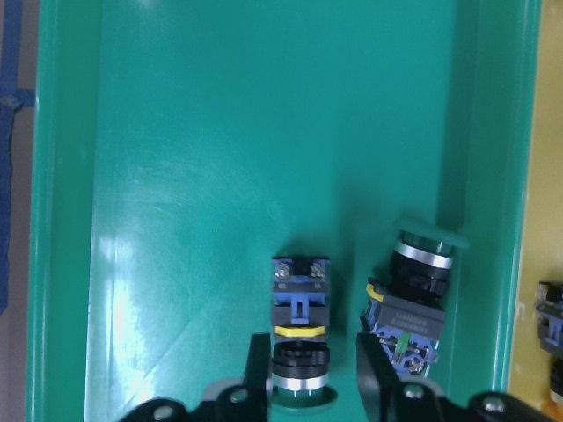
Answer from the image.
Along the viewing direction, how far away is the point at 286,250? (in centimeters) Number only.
23.3
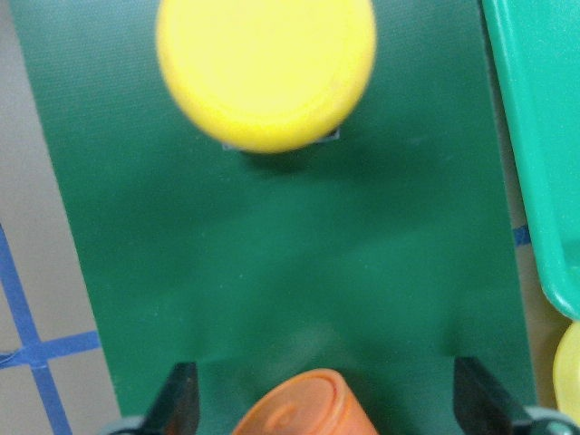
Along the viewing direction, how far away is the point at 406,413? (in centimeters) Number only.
15.2
